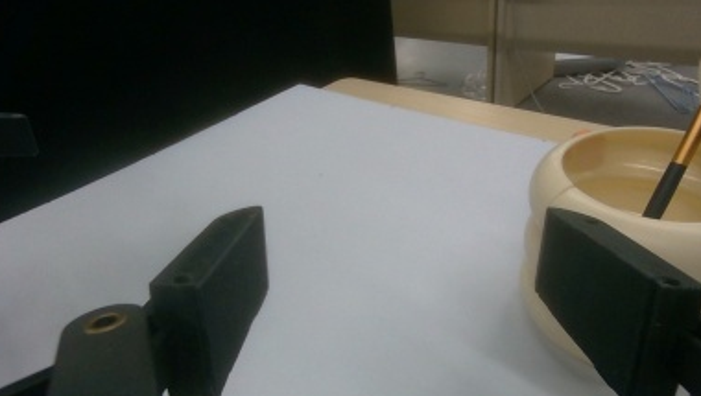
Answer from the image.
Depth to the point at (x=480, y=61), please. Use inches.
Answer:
~86.5 in.
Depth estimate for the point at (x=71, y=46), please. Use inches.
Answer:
~31.4 in.
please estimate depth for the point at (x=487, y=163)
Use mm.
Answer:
~380 mm.
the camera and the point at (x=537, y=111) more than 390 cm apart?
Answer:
No.
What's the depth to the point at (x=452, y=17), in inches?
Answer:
~65.6 in.
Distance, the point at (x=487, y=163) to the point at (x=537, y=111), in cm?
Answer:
~163.9 cm.
